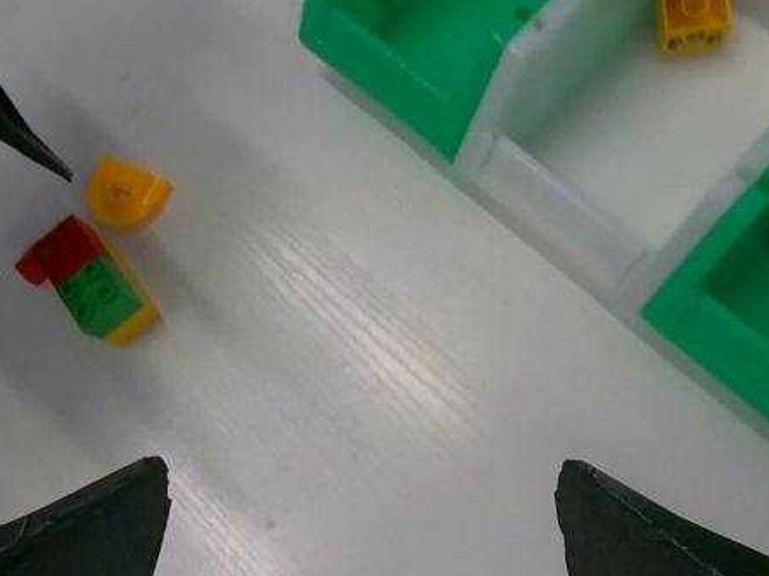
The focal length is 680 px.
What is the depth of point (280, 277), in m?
0.390
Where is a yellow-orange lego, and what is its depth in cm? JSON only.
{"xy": [693, 2], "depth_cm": 34.8}
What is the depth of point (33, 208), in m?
0.431
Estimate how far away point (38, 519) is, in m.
0.106
